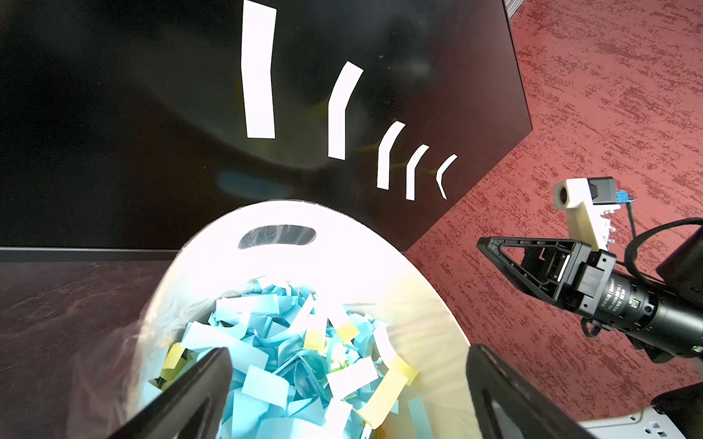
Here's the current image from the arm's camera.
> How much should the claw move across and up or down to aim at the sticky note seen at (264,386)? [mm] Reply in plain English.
Centering the claw on the sticky note seen at (264,386) means moving it 63 millimeters left and 100 millimeters down.
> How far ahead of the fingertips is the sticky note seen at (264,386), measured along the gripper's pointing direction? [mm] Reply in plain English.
The approach depth from the fingertips to the sticky note seen at (264,386) is about 48 millimeters.
